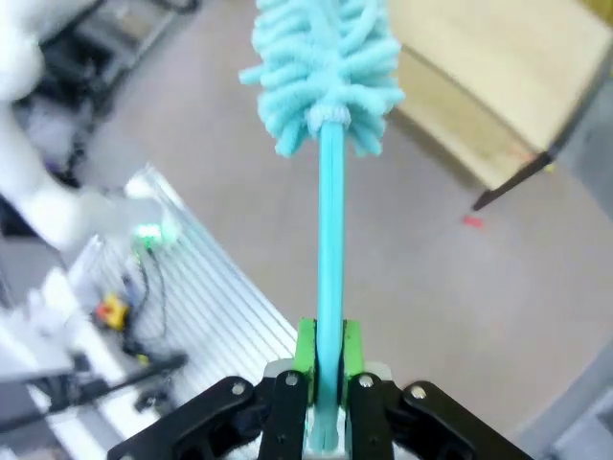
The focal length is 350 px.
Seen from the camera, the duster seen at (327, 66) lies at a depth of 15 cm.
Of pixel (90, 282) and pixel (330, 64), nearest the camera position is pixel (330, 64).
A straight line from the duster seen at (327, 66) to pixel (64, 278) would be 110 cm long.
